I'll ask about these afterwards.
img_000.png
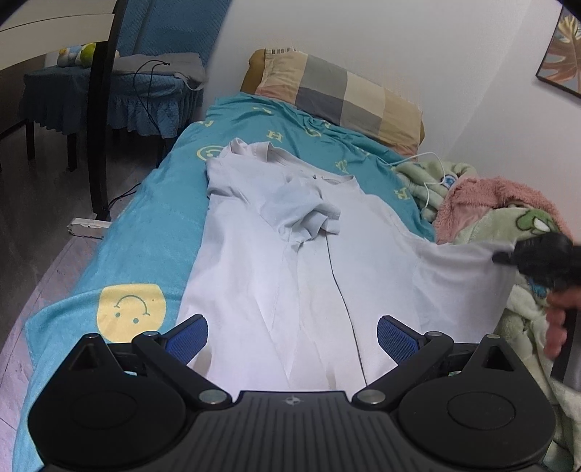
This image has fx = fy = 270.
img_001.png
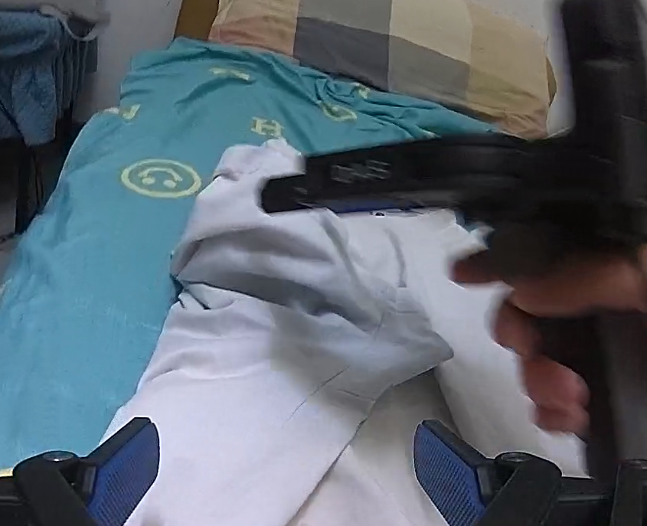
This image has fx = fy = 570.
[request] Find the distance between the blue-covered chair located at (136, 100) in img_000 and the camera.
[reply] 72.2 cm.
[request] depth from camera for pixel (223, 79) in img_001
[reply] 76.6 cm.
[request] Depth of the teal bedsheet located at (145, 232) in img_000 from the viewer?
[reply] 29.4 cm.
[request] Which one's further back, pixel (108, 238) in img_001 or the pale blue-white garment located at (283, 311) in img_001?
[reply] Pixel (108, 238) in img_001.
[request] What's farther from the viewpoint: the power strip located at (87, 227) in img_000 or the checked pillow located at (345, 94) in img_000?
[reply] The checked pillow.
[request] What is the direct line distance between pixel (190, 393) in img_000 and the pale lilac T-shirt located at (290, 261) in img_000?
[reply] 24.2 cm.
